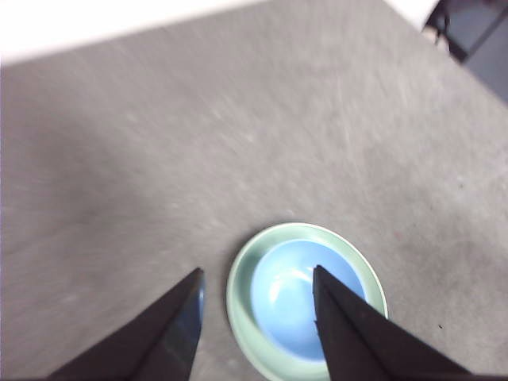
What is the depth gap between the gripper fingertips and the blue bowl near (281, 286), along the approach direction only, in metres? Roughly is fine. 0.28 metres
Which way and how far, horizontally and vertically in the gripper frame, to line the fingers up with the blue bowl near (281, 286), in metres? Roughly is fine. 0.03 metres to the right; 0.20 metres down
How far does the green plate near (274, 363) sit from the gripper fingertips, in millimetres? 330 millimetres
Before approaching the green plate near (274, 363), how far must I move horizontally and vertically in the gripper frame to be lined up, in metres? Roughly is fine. 0.02 metres to the right; 0.25 metres down
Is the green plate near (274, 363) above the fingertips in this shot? no
